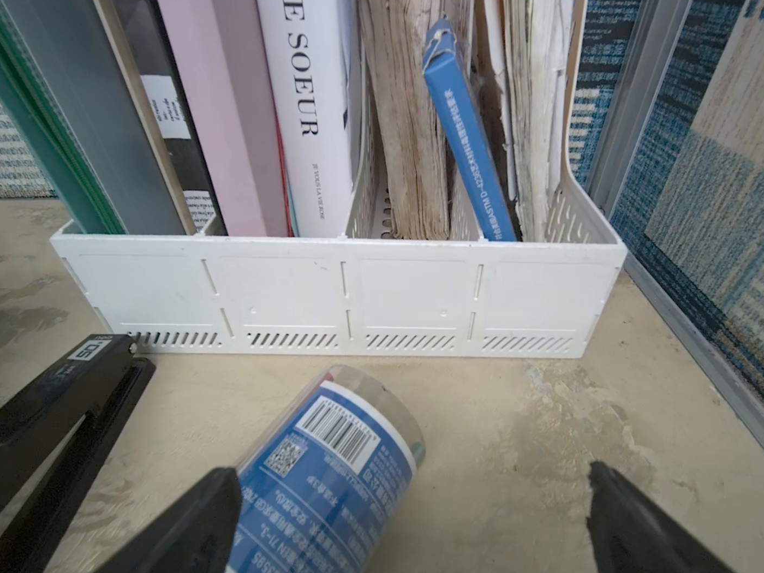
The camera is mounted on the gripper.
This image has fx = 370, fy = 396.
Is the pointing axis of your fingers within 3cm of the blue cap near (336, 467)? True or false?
False.
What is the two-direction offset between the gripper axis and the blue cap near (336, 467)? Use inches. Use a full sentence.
The in-plane displacement from the gripper axis to the blue cap near (336, 467) amounts to 1.2in left and 1.4in down.
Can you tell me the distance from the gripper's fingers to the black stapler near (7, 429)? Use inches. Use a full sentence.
Measured from the fingertips, the black stapler near (7, 429) is 7.7in away.
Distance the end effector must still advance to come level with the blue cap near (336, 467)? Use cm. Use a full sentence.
The forward offset of the blue cap near (336, 467) from the gripper's fingertips along the gripper's axis is 3.4cm.
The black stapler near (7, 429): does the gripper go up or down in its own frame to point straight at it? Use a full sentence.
For pointing at the black stapler near (7, 429), the required vertical shift in the tool frame is down.
